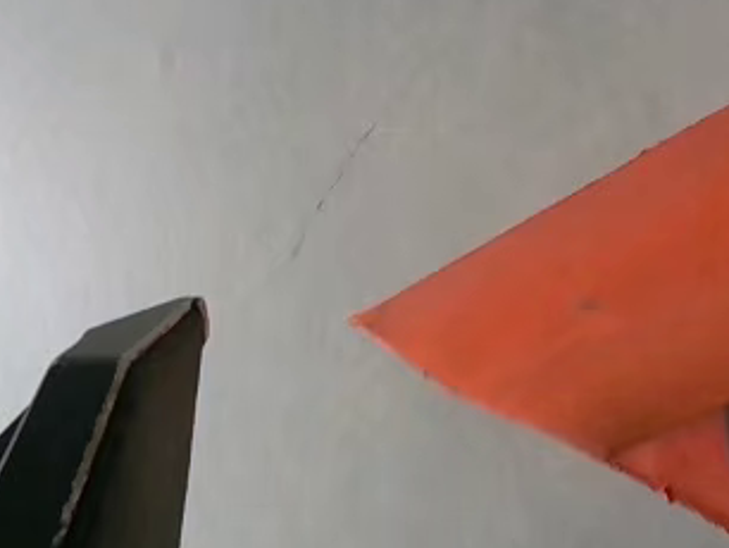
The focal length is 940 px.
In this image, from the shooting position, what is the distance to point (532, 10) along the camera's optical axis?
0.163 metres

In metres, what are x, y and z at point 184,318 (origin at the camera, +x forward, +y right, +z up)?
(0.093, -0.018, -0.004)

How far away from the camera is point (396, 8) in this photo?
0.186 metres

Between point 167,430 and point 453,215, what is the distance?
93 millimetres

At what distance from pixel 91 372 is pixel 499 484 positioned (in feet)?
0.299

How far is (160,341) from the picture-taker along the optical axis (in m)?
0.085

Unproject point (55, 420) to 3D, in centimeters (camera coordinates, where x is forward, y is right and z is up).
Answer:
(7.3, -2.4, -1.1)

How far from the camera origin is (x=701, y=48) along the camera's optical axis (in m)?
0.137

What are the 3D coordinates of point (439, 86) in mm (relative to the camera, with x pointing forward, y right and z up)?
(176, 14, 35)

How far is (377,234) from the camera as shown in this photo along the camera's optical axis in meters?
0.182

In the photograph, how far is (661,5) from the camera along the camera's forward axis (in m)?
0.144

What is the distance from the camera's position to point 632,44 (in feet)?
0.483

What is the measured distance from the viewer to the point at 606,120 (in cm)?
14.8

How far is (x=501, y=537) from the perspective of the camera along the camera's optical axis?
152 millimetres
